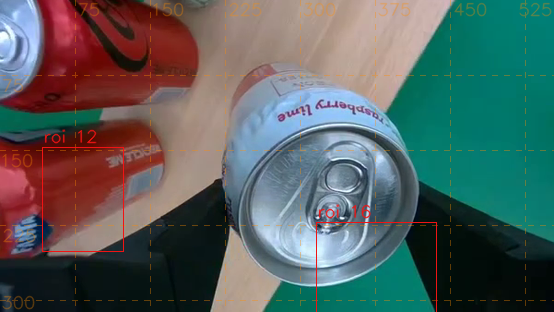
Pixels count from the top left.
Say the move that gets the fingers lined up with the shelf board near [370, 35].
42 mm to the right and 54 mm up.

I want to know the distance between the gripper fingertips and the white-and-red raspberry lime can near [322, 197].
21 mm.

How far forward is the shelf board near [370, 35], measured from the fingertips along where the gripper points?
121 mm.

